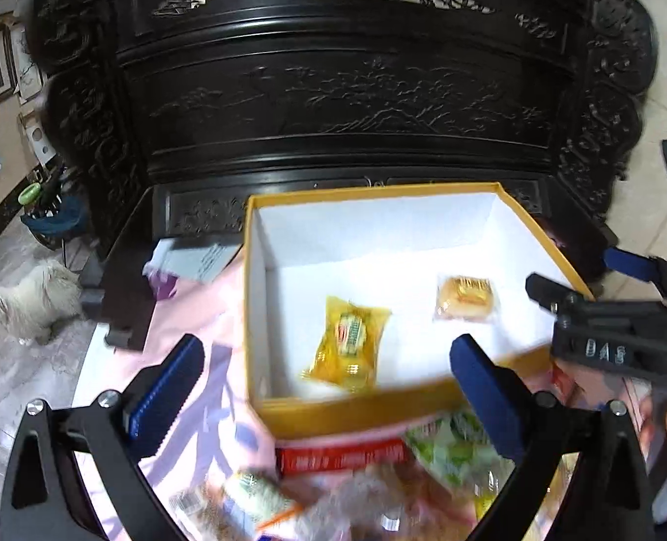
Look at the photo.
The point at (424,384) is how far from the camera?

around 17.4cm

Depth to the point at (408,478), please.

around 21.2cm

i need the depth for the point at (436,436)

around 23.1cm

Give me the range from the camera to the point at (314,403).

around 16.6cm

